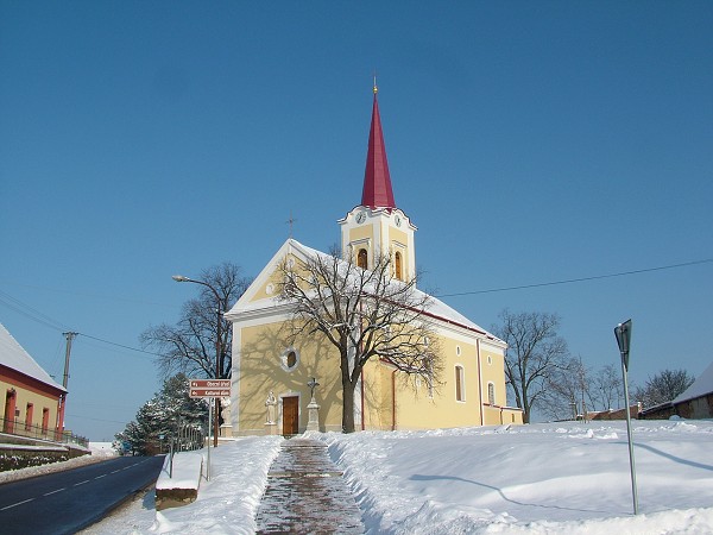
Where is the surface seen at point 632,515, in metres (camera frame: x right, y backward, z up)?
(3.45, -9.17, -3.09)

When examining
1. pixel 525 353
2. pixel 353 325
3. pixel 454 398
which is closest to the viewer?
pixel 353 325

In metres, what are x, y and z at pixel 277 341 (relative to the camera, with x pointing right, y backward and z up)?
(-4.00, -37.19, -3.76)

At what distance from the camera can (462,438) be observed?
20828 mm

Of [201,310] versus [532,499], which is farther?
[201,310]

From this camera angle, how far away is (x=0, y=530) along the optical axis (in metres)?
13.6

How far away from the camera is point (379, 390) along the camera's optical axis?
36.3 m

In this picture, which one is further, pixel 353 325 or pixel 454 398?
pixel 454 398

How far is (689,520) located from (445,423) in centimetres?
3306

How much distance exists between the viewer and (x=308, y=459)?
20953 millimetres

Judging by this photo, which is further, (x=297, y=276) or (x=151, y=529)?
(x=297, y=276)

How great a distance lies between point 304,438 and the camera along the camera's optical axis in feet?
94.8

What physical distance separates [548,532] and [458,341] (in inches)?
1423

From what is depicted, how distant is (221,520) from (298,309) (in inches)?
861

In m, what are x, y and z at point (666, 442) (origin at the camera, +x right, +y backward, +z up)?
(5.92, -14.06, -3.35)

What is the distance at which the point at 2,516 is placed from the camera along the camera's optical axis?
50.8 feet

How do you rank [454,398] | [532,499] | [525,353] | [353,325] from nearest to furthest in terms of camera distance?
[532,499] → [353,325] → [454,398] → [525,353]

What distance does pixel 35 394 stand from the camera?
4134 centimetres

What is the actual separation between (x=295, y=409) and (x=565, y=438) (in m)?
20.2

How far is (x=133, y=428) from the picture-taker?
210 feet

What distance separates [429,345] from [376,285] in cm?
383

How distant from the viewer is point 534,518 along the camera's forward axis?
9766 mm

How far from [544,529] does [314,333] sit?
26.9 meters
